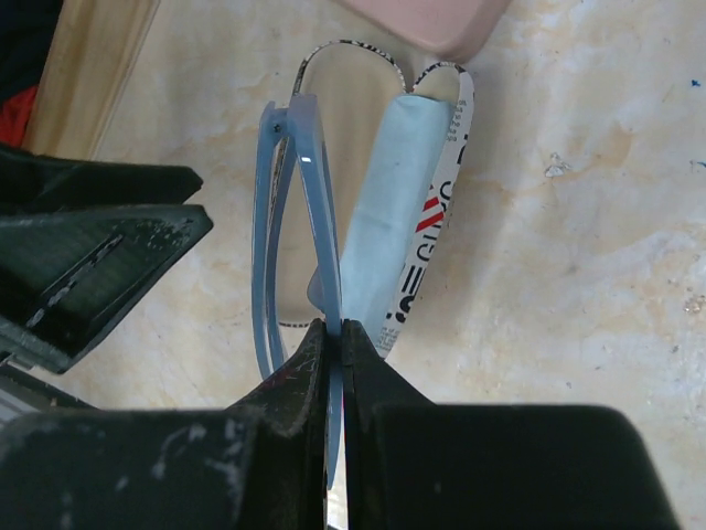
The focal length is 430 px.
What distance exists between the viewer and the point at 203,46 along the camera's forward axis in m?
0.301

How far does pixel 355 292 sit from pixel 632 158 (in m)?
0.156

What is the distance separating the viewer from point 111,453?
0.103 feet

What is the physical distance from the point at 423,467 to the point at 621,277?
0.706 ft

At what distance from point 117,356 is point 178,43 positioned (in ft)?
0.921

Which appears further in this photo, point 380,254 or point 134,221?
point 380,254

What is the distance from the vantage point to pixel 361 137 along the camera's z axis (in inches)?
9.77

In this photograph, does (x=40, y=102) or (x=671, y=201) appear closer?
(x=671, y=201)

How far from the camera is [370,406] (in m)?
0.076

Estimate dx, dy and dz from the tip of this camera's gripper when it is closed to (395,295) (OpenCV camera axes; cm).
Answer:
(2.4, -0.7, 5.8)

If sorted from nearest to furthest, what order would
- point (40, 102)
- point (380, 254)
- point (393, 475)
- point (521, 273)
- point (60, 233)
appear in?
1. point (393, 475)
2. point (60, 233)
3. point (521, 273)
4. point (380, 254)
5. point (40, 102)

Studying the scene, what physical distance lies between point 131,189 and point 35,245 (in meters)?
0.074

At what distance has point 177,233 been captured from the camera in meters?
0.182

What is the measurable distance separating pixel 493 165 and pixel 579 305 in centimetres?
8.4

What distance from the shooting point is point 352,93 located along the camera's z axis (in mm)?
229

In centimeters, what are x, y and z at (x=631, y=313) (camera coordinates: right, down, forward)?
(13.5, 2.1, 20.7)

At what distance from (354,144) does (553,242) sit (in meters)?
0.120

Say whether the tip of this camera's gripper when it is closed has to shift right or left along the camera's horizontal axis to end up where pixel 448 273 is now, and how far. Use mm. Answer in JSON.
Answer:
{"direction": "right", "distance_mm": 58}

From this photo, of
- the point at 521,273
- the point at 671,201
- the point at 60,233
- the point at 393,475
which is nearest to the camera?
the point at 393,475

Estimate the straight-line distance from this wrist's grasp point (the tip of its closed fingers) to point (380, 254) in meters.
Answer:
0.105

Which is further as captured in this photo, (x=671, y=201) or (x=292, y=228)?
(x=292, y=228)

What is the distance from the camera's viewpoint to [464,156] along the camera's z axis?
0.759 ft

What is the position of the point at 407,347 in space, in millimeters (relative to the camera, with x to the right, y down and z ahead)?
(33, 48, 265)

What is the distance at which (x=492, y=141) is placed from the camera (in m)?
0.224

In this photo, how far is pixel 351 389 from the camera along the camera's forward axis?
88mm

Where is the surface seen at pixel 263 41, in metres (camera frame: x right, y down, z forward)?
(-0.058, -0.147, 0.278)

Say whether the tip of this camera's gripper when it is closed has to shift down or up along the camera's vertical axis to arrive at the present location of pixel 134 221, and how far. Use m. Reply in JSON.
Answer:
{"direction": "up", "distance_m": 0.039}
